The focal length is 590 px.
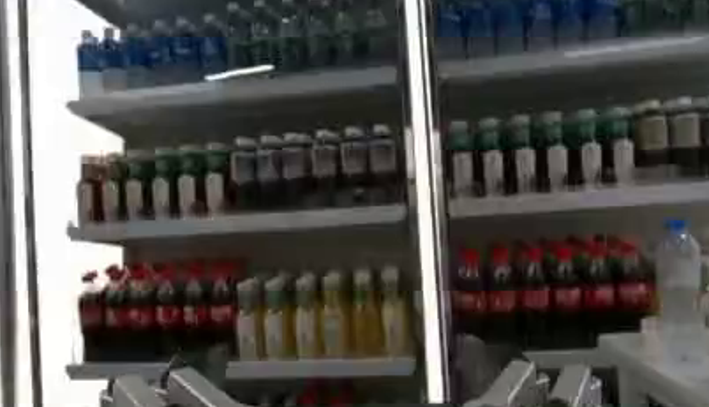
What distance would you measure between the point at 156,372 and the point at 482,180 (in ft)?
3.08

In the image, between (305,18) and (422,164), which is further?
(305,18)

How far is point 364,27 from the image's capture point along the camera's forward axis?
1506 mm

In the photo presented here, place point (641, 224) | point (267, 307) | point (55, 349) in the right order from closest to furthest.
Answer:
1. point (267, 307)
2. point (641, 224)
3. point (55, 349)

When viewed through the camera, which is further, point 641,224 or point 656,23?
point 641,224

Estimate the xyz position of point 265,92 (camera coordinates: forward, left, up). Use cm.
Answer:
(150.6, 23.0, 28.3)

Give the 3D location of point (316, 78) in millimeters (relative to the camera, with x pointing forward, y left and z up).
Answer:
(1496, 98, 315)

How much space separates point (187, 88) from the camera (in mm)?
1505

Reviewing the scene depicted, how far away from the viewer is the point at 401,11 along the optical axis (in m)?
1.32

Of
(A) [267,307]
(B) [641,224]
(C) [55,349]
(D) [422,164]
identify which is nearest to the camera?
(D) [422,164]

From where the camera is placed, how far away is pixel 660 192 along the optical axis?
133.6 centimetres

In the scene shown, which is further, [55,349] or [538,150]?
[55,349]

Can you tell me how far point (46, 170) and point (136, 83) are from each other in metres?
0.88

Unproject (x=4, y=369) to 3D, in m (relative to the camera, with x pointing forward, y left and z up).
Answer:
(2.132, 1.334, -0.630)

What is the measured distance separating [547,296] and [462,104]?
1.788 feet

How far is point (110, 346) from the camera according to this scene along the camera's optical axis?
1.50 meters

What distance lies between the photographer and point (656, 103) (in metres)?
1.39

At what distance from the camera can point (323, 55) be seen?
1.52 meters

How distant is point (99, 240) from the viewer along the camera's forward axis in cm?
156.3

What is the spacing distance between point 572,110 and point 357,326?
0.85 meters

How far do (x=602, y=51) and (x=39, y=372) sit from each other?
1551 millimetres

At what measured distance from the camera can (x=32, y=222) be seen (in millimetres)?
1418

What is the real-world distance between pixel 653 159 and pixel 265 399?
114.2 cm
